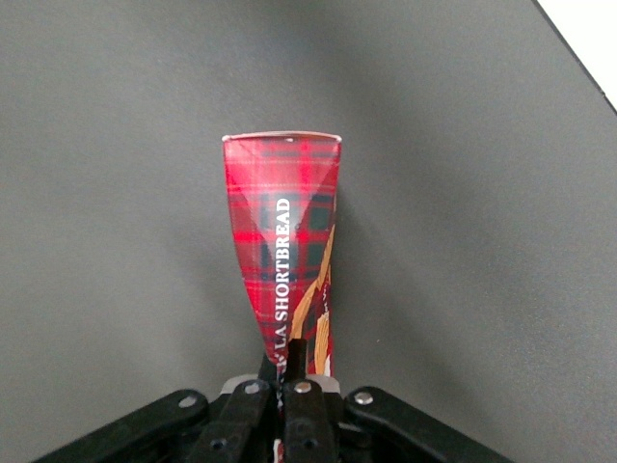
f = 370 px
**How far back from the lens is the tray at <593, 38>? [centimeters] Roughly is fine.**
24 cm

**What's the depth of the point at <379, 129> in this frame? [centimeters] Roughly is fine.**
24 cm

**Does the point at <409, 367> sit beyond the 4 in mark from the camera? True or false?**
true

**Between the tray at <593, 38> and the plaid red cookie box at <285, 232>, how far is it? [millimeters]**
252 mm

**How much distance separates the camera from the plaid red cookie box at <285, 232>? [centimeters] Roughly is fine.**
12 cm

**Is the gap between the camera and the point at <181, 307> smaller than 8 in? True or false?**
false

